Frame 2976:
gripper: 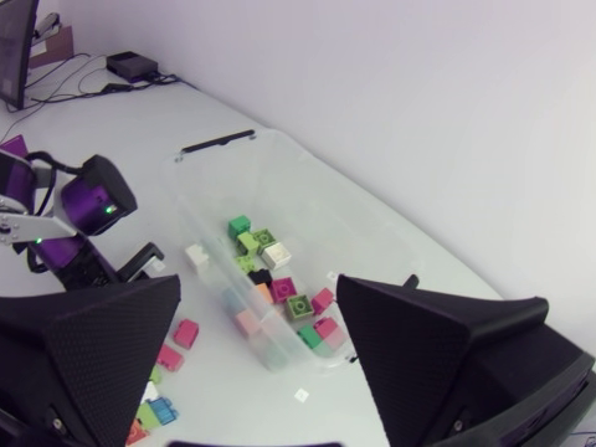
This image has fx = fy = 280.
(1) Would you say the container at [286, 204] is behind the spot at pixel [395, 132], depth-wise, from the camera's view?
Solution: No
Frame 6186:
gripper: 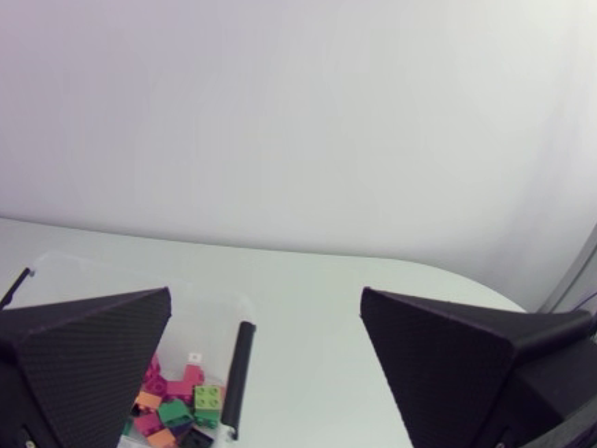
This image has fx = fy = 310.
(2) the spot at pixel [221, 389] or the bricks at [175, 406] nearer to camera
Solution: The bricks at [175, 406]
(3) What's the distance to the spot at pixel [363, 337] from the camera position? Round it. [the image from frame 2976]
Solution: 4 inches
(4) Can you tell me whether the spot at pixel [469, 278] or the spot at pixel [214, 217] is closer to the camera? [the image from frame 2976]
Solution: The spot at pixel [214, 217]
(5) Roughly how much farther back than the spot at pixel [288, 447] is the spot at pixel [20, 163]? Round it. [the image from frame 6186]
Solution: 6 inches
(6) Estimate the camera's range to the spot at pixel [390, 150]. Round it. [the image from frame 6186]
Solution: 22 inches
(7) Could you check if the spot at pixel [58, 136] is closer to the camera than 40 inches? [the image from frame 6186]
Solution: Yes
